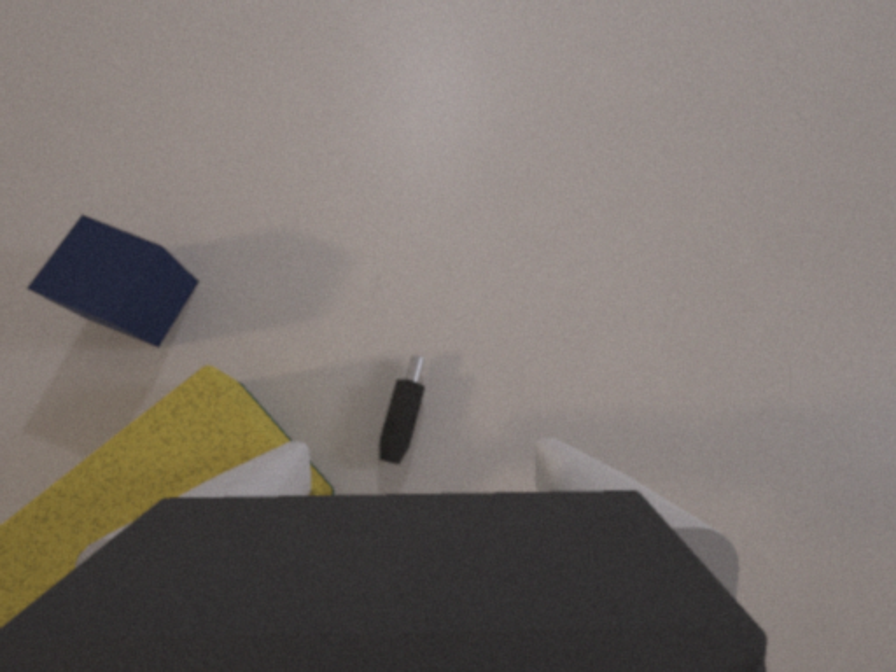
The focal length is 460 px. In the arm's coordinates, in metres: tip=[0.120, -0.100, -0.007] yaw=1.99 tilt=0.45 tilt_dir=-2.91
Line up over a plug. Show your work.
Plug: at (403, 413)
Spot straight below the gripper: (419, 469)
Gap right in the image ≈ -0.006 m
Gap up in the image ≈ 0.018 m
Image right, in the arm's axes = (cos(yaw), sin(yaw)) = (cos(1.99), sin(1.99)) = (-0.407, 0.913)
Image up, in the arm's axes = (-sin(yaw), cos(yaw)) = (-0.913, -0.407)
Move = gap right · image right + gap up · image up = -0.006 · (-0.407, 0.913) + 0.018 · (-0.913, -0.407) = (-0.014, -0.013) m
Target = tip + move = (0.120, -0.100) + (-0.014, -0.013) = (0.106, -0.113) m
Distance to move = √((-0.014)² + (-0.013)²) = 0.019 m
Already lined up (within 0.02 m)? 0.019 < 0.02, so yes
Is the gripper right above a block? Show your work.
Block: at (116, 280)
Spot straight below the gripper: (419, 469)
Gap right in the image ≈ -0.099 m
Gap up in the image ≈ 0.060 m
Image right, in the arm's axes = (cos(yaw), sin(yaw)) = (cos(1.99), sin(1.99)) = (-0.407, 0.913)
Image up, in the arm's axes = (-sin(yaw), cos(yaw)) = (-0.913, -0.407)
Move = gap right · image right + gap up · image up = -0.099 · (-0.407, 0.913) + 0.060 · (-0.913, -0.407) = (-0.014, -0.115) m
Target = tip + move = (0.120, -0.100) + (-0.014, -0.115) = (0.106, -0.215) m
Distance to move = √((-0.014)² + (-0.115)²) = 0.116 m
Lined up (within 0.02 m)? 0.116 ≥ 0.02, so no
